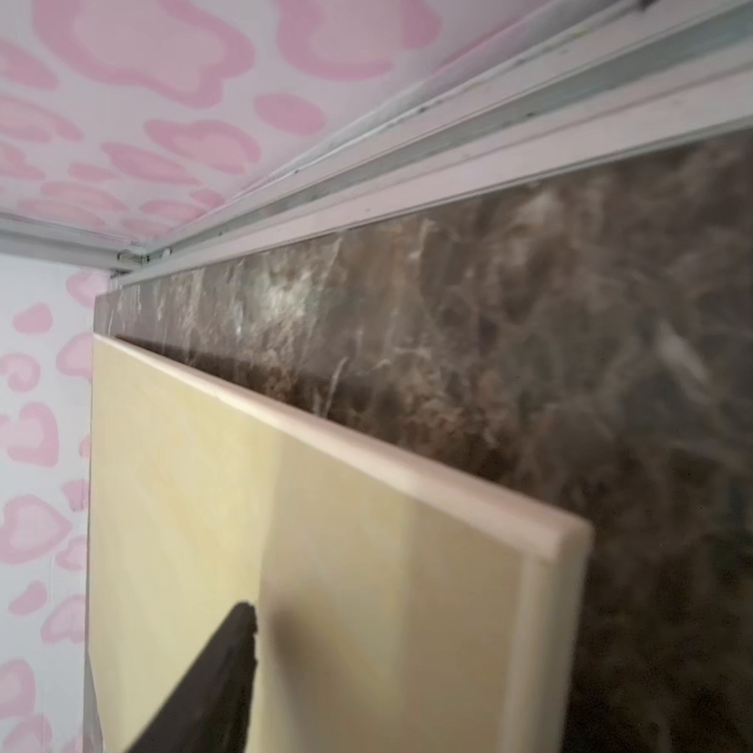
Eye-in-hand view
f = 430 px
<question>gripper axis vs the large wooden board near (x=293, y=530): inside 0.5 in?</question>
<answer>No</answer>
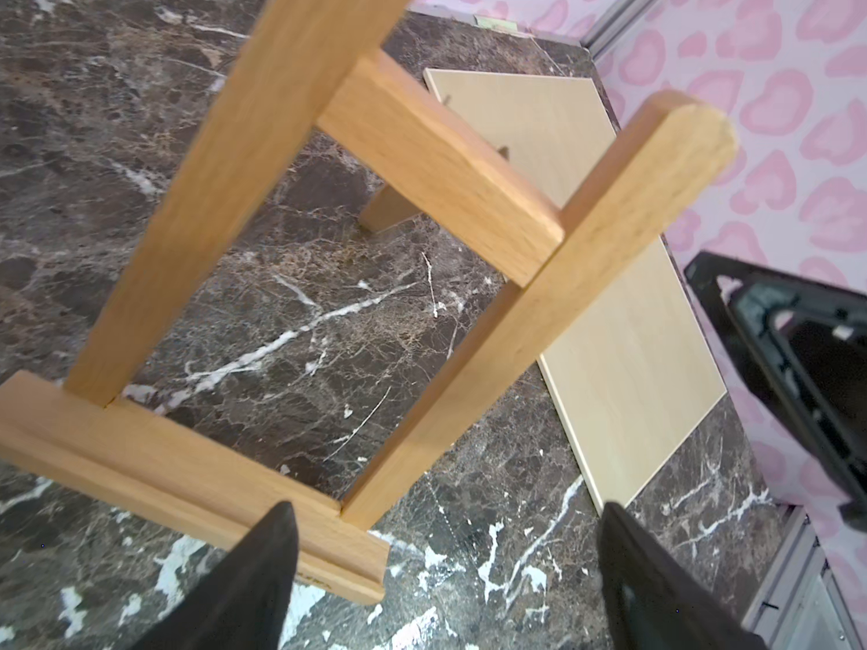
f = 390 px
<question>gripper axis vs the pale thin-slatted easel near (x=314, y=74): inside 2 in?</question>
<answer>No</answer>
